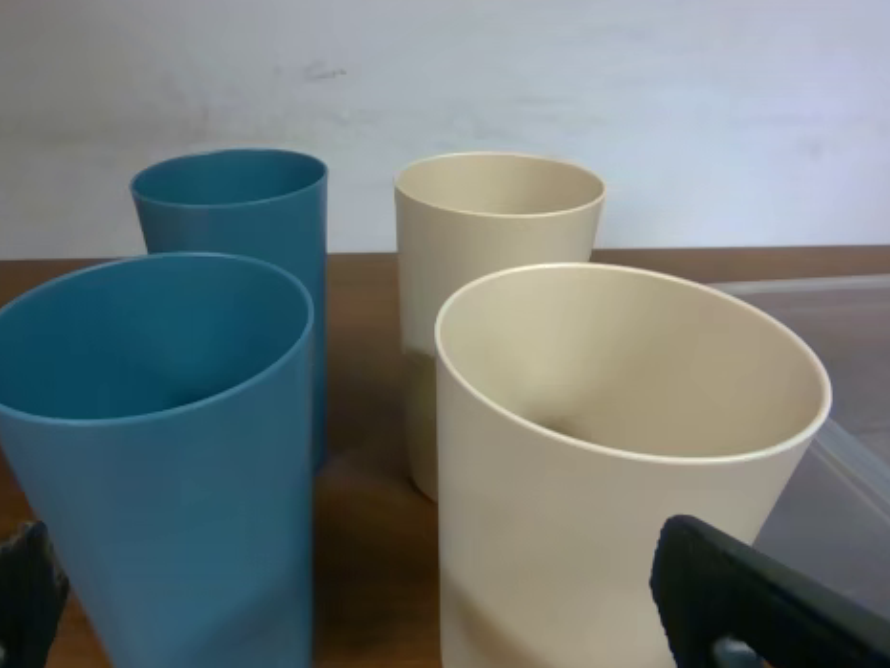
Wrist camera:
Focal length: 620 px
Along the tool axis, the blue cup at (138, 366) sits beyond the tool tip by 0.111 metres.
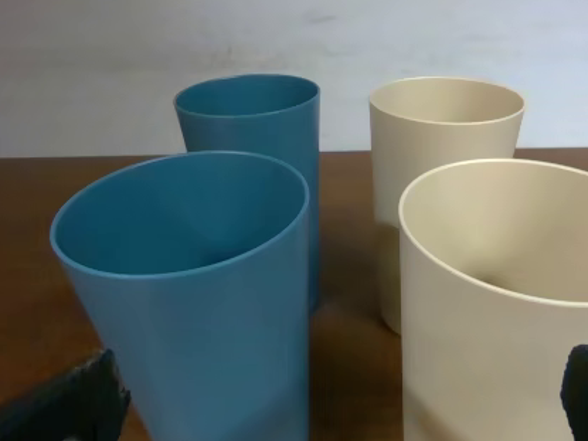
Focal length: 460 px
Along the tool axis, the blue cup at (182, 234) sits beyond the tool tip by 0.112 metres.
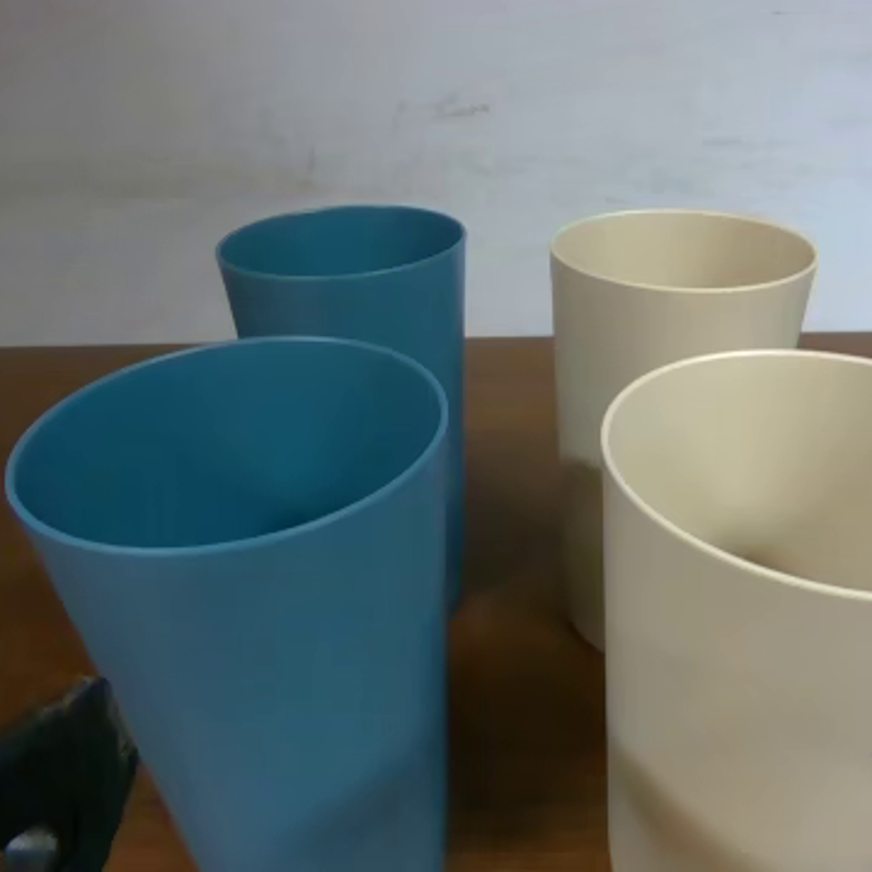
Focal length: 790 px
Along the tool axis, the blue cup at (231, 475) sits beyond the tool tip by 0.112 metres.
